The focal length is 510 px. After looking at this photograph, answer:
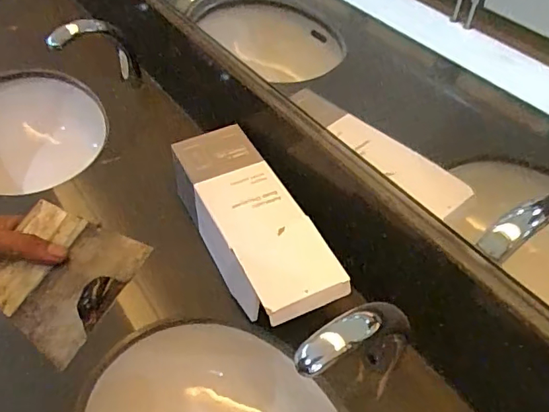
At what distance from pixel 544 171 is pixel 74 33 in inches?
37.72

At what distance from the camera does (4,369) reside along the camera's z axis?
67.4cm

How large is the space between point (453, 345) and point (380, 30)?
933mm

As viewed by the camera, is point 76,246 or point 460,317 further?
point 460,317

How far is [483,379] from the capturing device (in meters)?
0.650

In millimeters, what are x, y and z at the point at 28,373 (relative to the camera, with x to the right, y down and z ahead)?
(-347, 237, 679)

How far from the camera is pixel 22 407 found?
65.7 cm

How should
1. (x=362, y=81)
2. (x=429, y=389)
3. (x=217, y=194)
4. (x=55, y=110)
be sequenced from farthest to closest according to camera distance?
(x=362, y=81), (x=55, y=110), (x=217, y=194), (x=429, y=389)

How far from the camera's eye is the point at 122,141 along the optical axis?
47.33 inches

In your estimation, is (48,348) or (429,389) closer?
(48,348)

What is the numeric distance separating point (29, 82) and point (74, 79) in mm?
127

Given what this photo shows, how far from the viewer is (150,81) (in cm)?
114.1

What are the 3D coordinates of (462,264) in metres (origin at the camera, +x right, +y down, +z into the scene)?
(0.207, 0.065, 0.575)

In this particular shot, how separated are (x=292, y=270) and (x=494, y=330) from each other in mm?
263

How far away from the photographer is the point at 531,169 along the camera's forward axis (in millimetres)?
1034

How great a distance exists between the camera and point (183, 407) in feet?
2.513

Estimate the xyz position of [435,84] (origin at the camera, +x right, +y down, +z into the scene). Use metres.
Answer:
(0.379, -0.285, 1.252)

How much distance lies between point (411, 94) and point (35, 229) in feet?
3.454

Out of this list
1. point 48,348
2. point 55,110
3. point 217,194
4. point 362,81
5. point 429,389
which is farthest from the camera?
point 362,81

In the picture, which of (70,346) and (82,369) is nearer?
(70,346)

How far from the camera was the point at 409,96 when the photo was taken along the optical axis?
125.7 cm

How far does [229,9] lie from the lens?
1405 millimetres

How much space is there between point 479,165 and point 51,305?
2.976 ft
